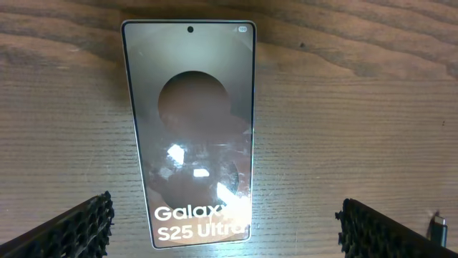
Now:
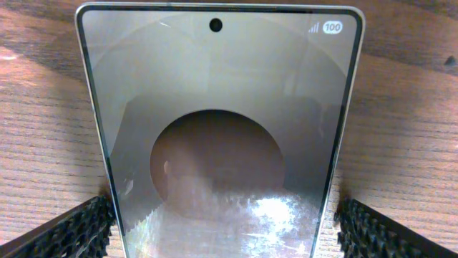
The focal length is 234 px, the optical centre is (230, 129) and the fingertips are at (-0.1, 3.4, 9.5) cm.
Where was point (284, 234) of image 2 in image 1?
[234, 143]
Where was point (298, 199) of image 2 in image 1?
[239, 120]
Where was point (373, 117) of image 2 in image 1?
[271, 75]
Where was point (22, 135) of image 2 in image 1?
[76, 97]
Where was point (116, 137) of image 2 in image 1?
[139, 90]
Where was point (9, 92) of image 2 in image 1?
[71, 71]
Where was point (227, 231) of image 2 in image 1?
[202, 144]
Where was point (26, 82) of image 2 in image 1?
[83, 64]
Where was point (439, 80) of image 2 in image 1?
[299, 55]
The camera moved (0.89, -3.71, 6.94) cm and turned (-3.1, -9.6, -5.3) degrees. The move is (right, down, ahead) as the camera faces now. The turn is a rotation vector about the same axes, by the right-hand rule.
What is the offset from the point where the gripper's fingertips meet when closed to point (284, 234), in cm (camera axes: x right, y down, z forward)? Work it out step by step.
Same point in image 1: (234, 143)
Lens distortion: small
With the camera's turn undone = (234, 143) rotated by (3.1, 9.6, 5.3) degrees = (273, 133)
Parallax in y = 133 - 234 = -101 px
Pixels from centre = 133 - 129 = 4 px
Depth = (focal length · move down - pixels from centre · move ahead) / parallax = (234 · (-3.71) - 4 · 6.94) / (-101) = (-868.14 - 27.76) / (-101) = -895.9 / (-101) = 8.9 cm
Right of the camera = (x - centre x) · depth / focal length = (284 - 230) · 8.9 / 234 = 2.1 cm
Down from the camera = (y - centre y) · depth / focal length = (234 - 129) · 8.9 / 234 = 4.0 cm
From the fingertips = (right, down, depth) - fingertips = (2.1, 4.0, 8.9) - (-0.1, 3.4, 9.5) = (2.2, 0.6, -0.6) cm
Would closing now pinch that exact spot? maybe
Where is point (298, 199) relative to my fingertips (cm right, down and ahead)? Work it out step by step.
Same point in image 1: (239, 120)
Lens distortion: small
With the camera's turn undone = (239, 120) rotated by (3.1, 9.6, 5.3) degrees = (280, 110)
Parallax in y = 110 - 199 = -89 px
Pixels from centre = 110 - 129 = -19 px
Depth = (focal length · move down - pixels from centre · move ahead) / parallax = (234 · (-3.71) - (-19) · 6.94) / (-89) = (-868.14 - (-131.86)) / (-89) = -736.28 / (-89) = 8.3 cm
Right of the camera = (x - centre x) · depth / focal length = (298 - 230) · 8.3 / 234 = 2.4 cm
Down from the camera = (y - centre y) · depth / focal length = (199 - 129) · 8.3 / 234 = 2.5 cm
From the fingertips = (right, down, depth) - fingertips = (2.4, 2.5, 8.3) - (-0.1, 3.4, 9.5) = (2.5, -0.9, -1.2) cm
Would closing now pinch that exact spot? maybe
